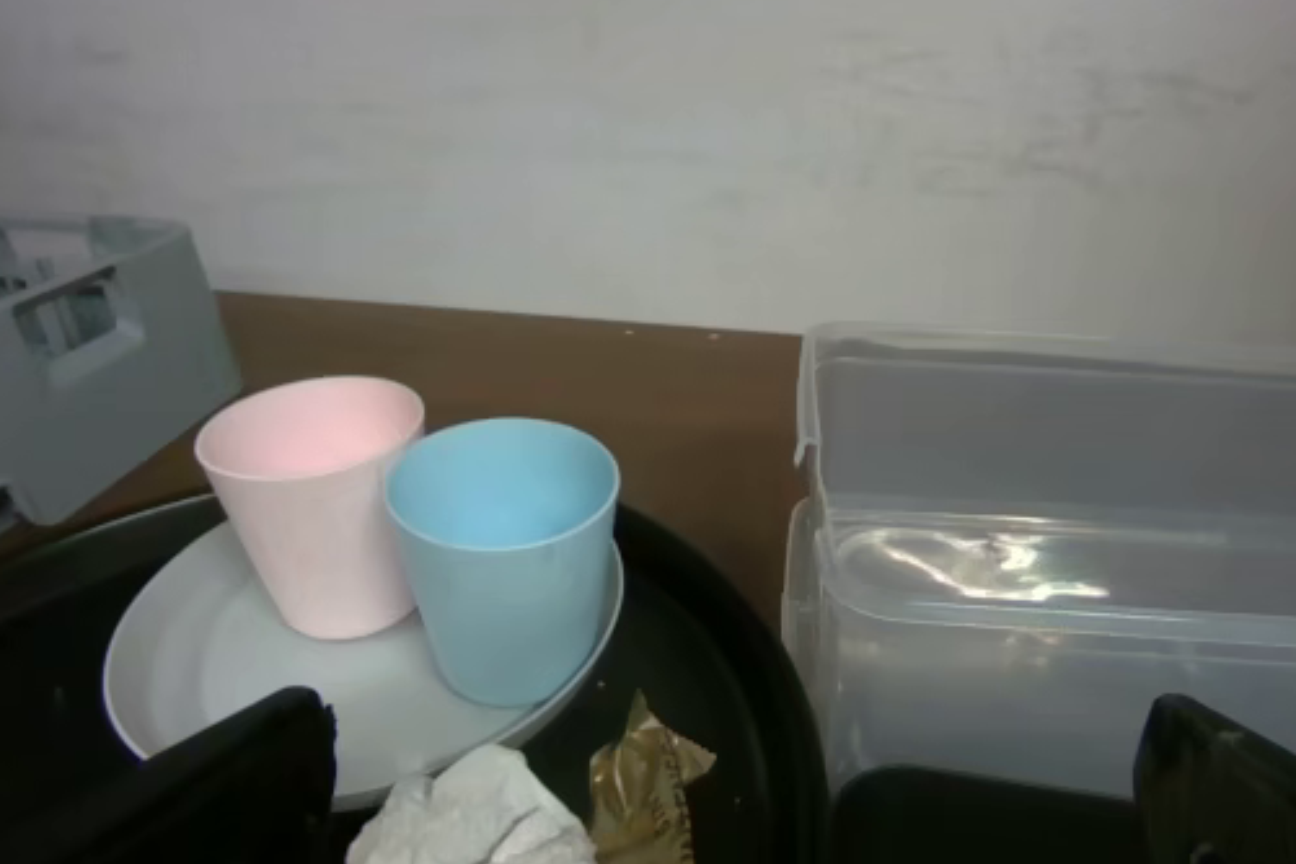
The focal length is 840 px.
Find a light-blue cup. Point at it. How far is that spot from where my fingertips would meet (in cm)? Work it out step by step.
Where the fingertips would meet: at (727, 735), depth: about 9.5 cm
Light-blue cup: at (505, 485), depth: about 32.7 cm
Forward = object depth - fingertip depth = 32.7 - 9.5 = 23.2 cm
Right of the fingertips: about -8.7 cm
Down from the fingertips: about -1.2 cm
Straight-line distance = sqrt(forward^2 + right^2 + down^2) = sqrt(23.2^2 + (-8.7)^2 + (-1.2)^2) = 24.8 cm
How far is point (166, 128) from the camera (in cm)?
61.3
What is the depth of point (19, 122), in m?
0.624
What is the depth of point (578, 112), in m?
0.573
